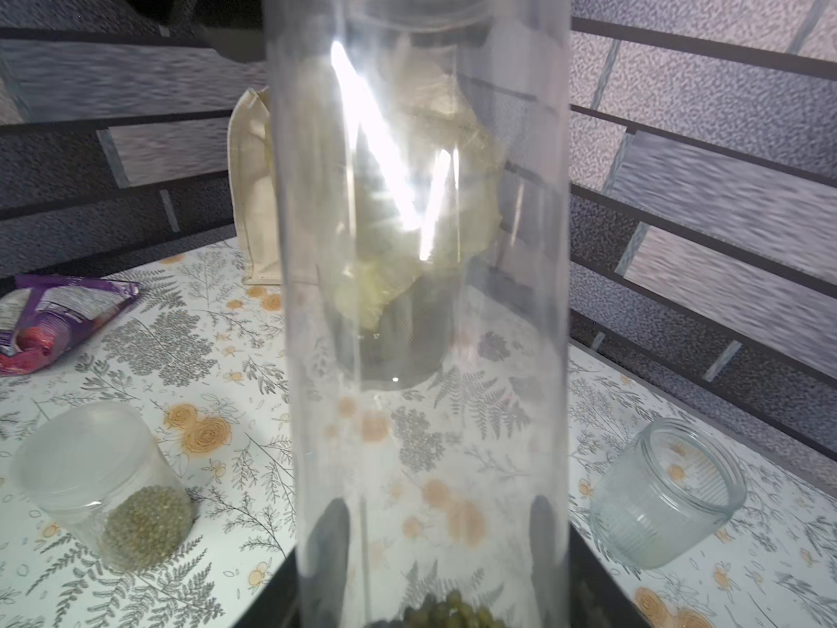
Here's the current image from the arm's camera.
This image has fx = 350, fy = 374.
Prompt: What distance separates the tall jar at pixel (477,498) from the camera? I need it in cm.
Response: about 6.2 cm

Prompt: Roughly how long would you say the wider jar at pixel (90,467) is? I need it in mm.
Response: about 135 mm

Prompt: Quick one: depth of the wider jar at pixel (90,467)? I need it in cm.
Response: about 22.4 cm

